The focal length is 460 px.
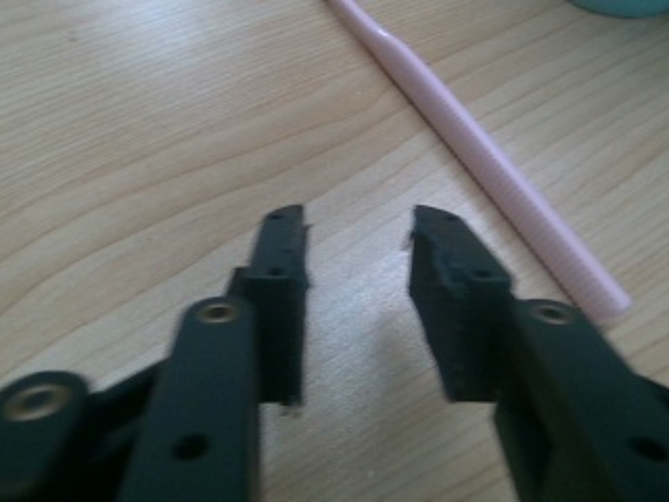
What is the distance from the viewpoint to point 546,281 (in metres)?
0.133

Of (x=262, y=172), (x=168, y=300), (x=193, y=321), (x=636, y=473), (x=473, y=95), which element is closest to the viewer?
(x=636, y=473)

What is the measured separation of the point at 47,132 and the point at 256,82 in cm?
7.2

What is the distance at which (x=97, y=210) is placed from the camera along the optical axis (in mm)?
136

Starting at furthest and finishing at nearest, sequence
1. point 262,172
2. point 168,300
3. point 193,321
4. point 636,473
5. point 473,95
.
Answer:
point 473,95 → point 262,172 → point 168,300 → point 193,321 → point 636,473

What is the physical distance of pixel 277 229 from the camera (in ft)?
0.316

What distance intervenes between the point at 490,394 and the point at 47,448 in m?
0.069

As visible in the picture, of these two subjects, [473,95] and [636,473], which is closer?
[636,473]

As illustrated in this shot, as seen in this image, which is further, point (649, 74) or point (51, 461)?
point (649, 74)

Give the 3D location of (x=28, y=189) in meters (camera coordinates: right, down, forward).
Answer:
(-0.094, -0.019, 0.138)

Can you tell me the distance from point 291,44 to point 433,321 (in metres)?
0.128

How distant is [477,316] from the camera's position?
7.9 cm

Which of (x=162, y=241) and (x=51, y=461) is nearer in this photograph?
(x=51, y=461)

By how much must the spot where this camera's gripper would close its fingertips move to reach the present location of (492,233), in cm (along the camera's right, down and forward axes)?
(3.9, -0.7, 2.7)

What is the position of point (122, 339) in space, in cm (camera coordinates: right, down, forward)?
(-5.6, 2.3, 11.9)

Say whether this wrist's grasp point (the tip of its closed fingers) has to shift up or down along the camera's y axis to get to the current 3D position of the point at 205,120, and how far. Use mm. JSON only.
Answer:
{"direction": "up", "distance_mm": 46}

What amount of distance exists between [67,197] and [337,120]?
8.9cm

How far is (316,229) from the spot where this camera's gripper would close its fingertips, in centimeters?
3.0

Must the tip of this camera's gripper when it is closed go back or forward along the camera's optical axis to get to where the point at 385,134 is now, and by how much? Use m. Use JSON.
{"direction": "forward", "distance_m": 0.043}

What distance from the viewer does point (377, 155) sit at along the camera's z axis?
0.150 metres

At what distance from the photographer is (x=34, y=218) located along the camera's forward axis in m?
0.133

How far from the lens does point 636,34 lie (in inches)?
7.29

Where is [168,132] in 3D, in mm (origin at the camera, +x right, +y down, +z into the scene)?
(-55, -39, 150)

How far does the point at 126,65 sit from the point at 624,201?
17.7cm

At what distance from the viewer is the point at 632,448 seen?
0.051 meters

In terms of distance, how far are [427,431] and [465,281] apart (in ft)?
0.168

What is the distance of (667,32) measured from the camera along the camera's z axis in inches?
7.34
